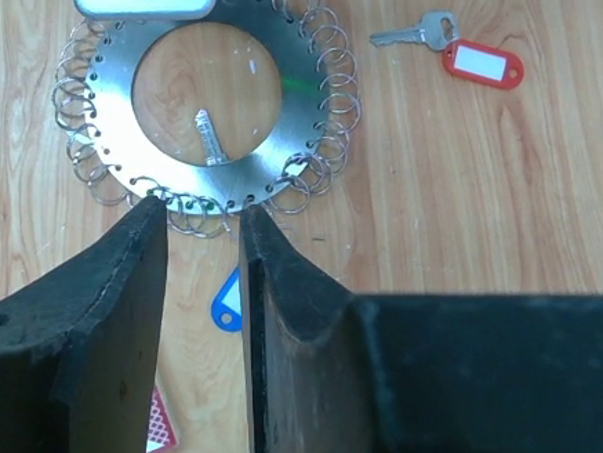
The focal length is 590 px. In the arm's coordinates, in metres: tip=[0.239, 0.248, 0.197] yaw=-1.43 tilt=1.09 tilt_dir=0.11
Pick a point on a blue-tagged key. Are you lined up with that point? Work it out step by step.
Blue-tagged key: pixel (220, 305)
Going straight down, the gripper lands at: (196, 244)
Offset right in the image ~ 0.013 m
Offset up in the image ~ -0.033 m
Image right, in the arm's axes = (cos(yaw), sin(yaw)) = (cos(-1.43), sin(-1.43)) = (0.140, -0.990)
Image up, in the arm's axes = (-sin(yaw), cos(yaw)) = (0.990, 0.140)
Move = offset right * image right + offset up * image up = 0.013 * (0.140, -0.990) + (-0.033) * (0.990, 0.140) = (-0.031, -0.017) m
Goal = tip + move = (0.239, 0.248) + (-0.031, -0.017) = (0.208, 0.231) m
Length of the move = sqrt((-0.031)**2 + (-0.017)**2) = 0.035 m
Lined up (within 0.02 m)? 0.035 >= 0.02, so no
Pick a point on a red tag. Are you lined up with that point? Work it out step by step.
Red tag: pixel (485, 64)
Going straight down, the gripper lands at: (196, 244)
Offset right in the image ~ 0.167 m
Offset up in the image ~ 0.103 m
Image right, in the arm's axes = (cos(yaw), sin(yaw)) = (cos(-1.43), sin(-1.43)) = (0.140, -0.990)
Image up, in the arm's axes = (-sin(yaw), cos(yaw)) = (0.990, 0.140)
Move = offset right * image right + offset up * image up = 0.167 * (0.140, -0.990) + 0.103 * (0.990, 0.140) = (0.125, -0.151) m
Goal = tip + move = (0.239, 0.248) + (0.125, -0.151) = (0.364, 0.097) m
Length of the move = sqrt(0.125**2 + (-0.151)**2) = 0.196 m
Lined up (within 0.02 m)? 0.196 >= 0.02, so no
